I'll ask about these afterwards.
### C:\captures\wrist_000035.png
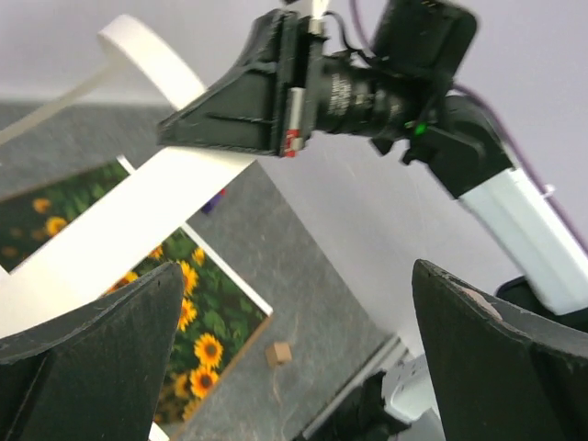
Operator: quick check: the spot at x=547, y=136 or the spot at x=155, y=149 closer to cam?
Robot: spot at x=547, y=136
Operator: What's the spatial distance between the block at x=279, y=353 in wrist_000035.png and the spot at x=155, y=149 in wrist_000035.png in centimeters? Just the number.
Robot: 46.3
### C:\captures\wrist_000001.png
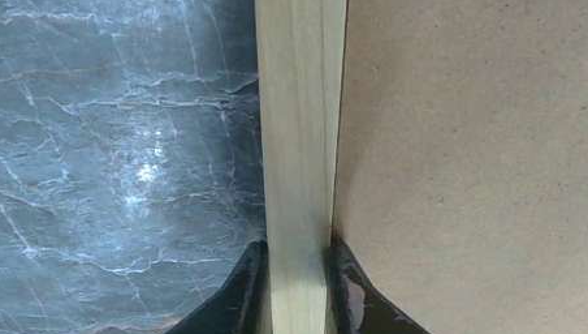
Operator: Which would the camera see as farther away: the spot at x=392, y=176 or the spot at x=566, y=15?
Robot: spot at x=392, y=176
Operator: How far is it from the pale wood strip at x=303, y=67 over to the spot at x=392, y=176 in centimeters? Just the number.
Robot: 4.0
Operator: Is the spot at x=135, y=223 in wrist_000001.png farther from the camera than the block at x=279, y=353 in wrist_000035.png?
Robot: No.
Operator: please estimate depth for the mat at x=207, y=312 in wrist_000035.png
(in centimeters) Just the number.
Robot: 64.6
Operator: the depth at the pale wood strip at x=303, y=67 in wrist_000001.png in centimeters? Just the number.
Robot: 11.2
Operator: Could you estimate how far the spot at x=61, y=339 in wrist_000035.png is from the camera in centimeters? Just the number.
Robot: 7.9
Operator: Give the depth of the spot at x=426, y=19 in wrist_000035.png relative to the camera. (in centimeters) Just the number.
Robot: 27.8
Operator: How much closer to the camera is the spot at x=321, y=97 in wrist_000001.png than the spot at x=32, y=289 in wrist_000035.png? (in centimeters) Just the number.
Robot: 13.1
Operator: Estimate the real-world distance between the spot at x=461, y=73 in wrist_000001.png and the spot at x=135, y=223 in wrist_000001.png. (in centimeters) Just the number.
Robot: 9.3
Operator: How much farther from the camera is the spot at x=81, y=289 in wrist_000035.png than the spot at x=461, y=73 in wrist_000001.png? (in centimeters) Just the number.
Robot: 14.0
